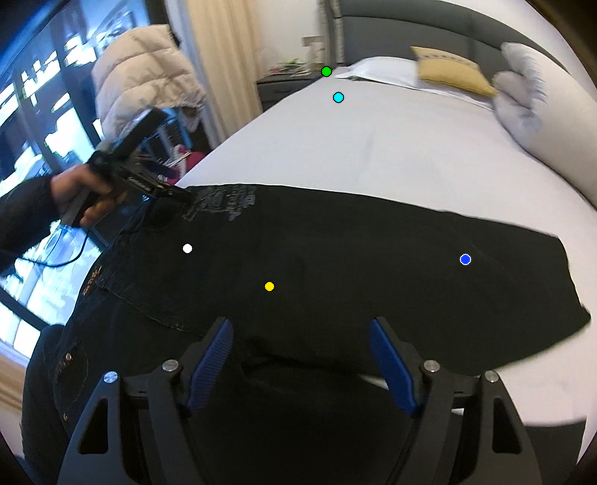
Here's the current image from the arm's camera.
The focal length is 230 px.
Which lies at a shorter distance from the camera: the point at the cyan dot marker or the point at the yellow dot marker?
point at the yellow dot marker

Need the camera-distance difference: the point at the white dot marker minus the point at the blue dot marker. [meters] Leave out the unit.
0.062

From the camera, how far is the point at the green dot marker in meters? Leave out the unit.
1.291

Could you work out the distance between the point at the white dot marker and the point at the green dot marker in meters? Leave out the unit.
1.728

